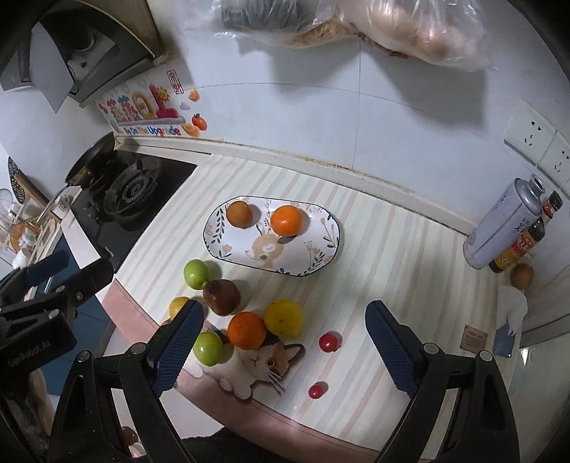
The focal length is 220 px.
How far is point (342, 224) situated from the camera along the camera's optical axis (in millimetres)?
426

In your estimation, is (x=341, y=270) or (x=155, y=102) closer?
(x=341, y=270)

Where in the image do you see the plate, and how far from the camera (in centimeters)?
[322,256], 38.2 centimeters

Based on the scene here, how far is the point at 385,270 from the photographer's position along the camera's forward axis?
36.7 centimetres

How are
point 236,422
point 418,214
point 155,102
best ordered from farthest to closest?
point 155,102 > point 418,214 > point 236,422

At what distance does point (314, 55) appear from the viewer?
251mm

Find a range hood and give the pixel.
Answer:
(78, 46)

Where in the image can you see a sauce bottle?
(524, 242)

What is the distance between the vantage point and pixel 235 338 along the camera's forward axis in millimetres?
305

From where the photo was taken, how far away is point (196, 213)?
0.494 m

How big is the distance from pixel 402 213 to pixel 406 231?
0.047 meters

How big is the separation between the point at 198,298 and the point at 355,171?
1.339ft

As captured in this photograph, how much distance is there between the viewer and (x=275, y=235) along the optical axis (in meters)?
0.425

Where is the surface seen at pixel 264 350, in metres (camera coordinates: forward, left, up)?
(0.330, 0.031, -0.176)

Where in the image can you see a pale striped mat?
(403, 256)

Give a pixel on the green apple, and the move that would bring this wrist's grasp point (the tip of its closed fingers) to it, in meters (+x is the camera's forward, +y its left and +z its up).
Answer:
(195,273), offset (0.233, 0.156, -0.018)

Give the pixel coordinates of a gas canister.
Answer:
(506, 224)

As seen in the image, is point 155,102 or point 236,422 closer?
point 236,422

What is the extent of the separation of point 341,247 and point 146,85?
0.714 meters

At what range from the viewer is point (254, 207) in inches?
17.99

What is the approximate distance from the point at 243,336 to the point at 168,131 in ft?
2.301

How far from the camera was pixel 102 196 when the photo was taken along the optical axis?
0.628m

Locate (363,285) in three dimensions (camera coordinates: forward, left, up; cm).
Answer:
(36.0, -13.9, -7.5)
